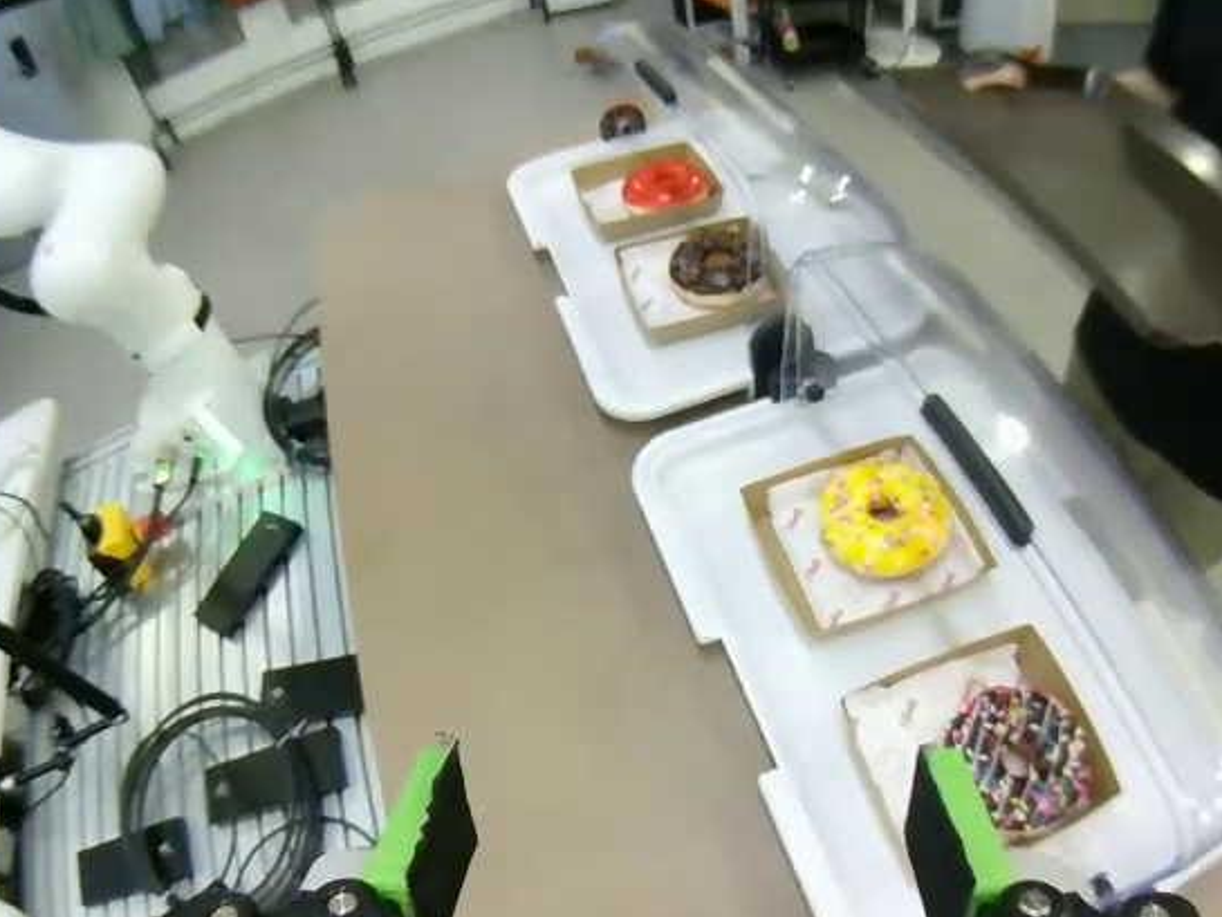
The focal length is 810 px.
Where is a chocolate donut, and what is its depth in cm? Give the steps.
Location: (718, 265)
Edge pixels: (668, 271), (762, 262)
Span in the image = √((762 - 668)² + (271 - 262)²) = 94 px
Physical span ≈ 8.9 cm
Distance = focal length × physical span / span in the image = 810 × 8.9 / 94 = 76.7 cm
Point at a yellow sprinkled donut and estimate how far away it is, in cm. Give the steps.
Location: (886, 516)
Edge pixels: (821, 517), (949, 517)
Span in the image = 949 - 821 = 128 px
Physical span ≈ 9.2 cm
Distance = focal length × physical span / span in the image = 810 × 9.2 / 128 = 58.2 cm
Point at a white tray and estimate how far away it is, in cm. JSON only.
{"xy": [691, 471], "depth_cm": 62.7}
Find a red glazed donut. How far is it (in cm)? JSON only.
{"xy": [667, 182], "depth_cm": 81.2}
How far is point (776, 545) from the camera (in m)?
0.58
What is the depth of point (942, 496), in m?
0.56
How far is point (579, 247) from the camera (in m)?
0.80
